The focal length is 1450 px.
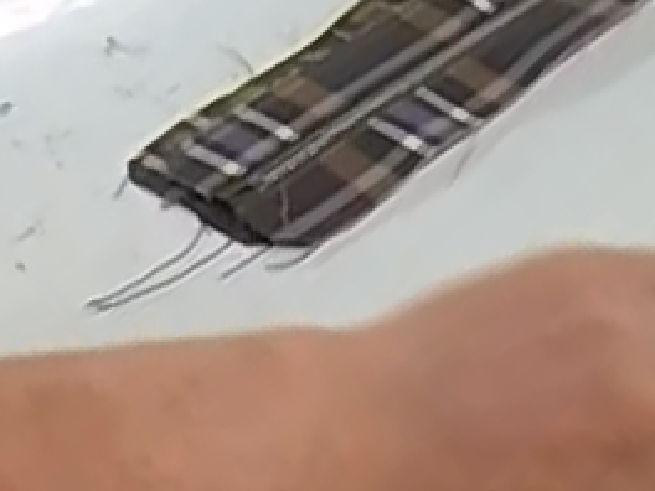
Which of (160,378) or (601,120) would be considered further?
(601,120)

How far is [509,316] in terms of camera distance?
0.31 meters

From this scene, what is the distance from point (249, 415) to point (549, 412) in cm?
6.3

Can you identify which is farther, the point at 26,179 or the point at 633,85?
the point at 633,85

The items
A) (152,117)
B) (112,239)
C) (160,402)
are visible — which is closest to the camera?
(160,402)

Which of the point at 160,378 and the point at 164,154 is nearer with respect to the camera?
the point at 160,378

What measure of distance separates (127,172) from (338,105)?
0.08 meters

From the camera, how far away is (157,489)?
28.9 cm

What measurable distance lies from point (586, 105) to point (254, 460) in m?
0.28

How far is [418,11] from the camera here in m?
0.55

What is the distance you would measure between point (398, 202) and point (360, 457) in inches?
7.45

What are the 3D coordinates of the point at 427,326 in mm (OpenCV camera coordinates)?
(22, 18, 323)

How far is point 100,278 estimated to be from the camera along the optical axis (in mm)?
452

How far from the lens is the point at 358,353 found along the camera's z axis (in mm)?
321

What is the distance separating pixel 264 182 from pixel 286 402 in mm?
180

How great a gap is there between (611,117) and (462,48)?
0.210ft

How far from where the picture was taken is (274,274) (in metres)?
0.46

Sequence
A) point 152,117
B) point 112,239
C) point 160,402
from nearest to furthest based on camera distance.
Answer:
point 160,402, point 112,239, point 152,117

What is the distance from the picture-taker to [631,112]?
55.9 cm

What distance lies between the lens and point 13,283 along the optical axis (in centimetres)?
45.4

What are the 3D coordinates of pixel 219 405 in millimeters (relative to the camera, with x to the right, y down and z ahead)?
(-22, 33, 306)

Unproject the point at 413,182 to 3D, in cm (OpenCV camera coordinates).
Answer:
(2.9, -2.1, 48.8)

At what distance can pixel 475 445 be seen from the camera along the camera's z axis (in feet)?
0.99
